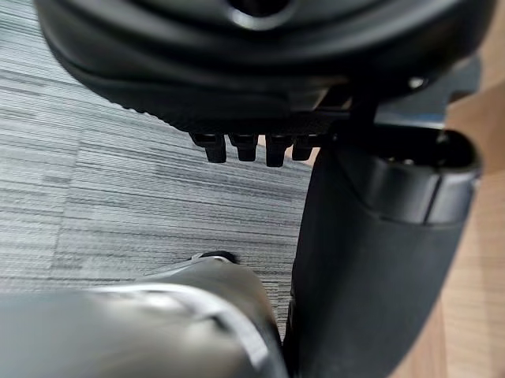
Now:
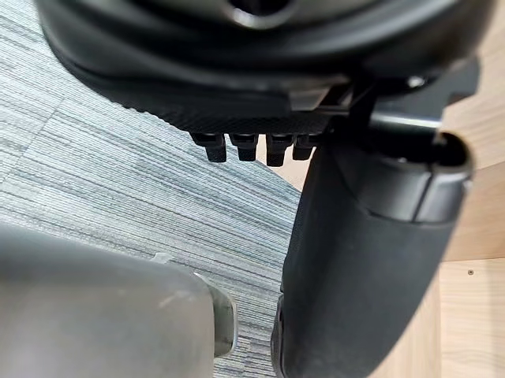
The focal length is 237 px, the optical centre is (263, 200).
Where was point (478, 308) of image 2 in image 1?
hidden
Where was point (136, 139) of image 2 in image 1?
[148, 149]
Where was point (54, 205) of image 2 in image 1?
[107, 218]
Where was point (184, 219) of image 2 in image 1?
[205, 205]
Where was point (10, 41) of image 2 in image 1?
[20, 92]
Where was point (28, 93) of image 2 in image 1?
[54, 134]
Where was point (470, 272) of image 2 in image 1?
hidden
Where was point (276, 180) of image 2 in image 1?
hidden
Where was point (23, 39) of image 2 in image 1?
[30, 87]
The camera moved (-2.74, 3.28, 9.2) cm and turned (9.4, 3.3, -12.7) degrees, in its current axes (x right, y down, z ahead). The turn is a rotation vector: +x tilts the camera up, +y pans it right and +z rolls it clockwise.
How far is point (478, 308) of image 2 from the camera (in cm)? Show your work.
In image 1: hidden, so can't triangulate
Depth by eye ≈ 52.8 cm
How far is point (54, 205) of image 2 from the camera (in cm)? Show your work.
In image 1: (107, 218)
Lens distortion: small
With the camera's turn undone = (107, 218) rotated by (-9.4, -3.3, 12.7) degrees = (80, 220)
Disparity in x = 80 - 54 = 26 px
Pixels from centre = 80 - 263 = -183 px
Depth = (focal length * move right - pixels from centre * move ahead) / disparity = (237 * (-2.74) - (-183) * 9.2) / 26 = (-649.38 - (-1683.6)) / 26 = 1034.22 / 26 = 39.8 cm
